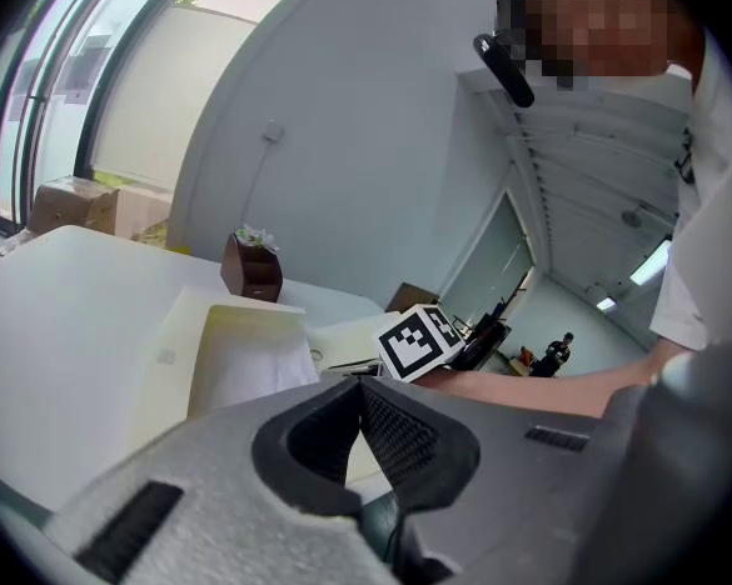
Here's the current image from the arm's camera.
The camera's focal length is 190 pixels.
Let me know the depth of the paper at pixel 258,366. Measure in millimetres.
about 282 mm
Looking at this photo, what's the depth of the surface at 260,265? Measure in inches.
about 16.0 in
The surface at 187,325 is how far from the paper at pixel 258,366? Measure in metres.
about 0.133 m
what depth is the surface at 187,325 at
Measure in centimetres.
about 20.0 cm
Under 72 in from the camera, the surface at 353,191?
yes
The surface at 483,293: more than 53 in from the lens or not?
yes
